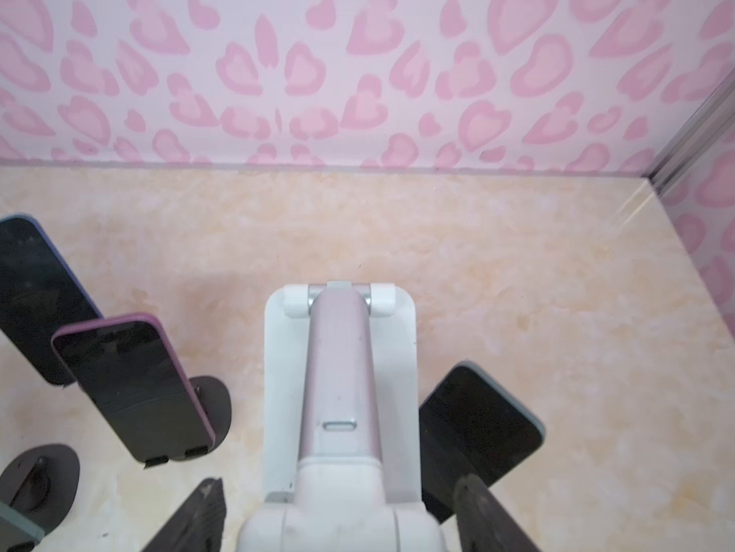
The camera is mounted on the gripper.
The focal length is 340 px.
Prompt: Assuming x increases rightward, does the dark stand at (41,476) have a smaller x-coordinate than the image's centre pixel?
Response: yes

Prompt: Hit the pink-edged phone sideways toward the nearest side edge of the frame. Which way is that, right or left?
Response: left

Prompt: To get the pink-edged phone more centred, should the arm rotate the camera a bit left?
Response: yes

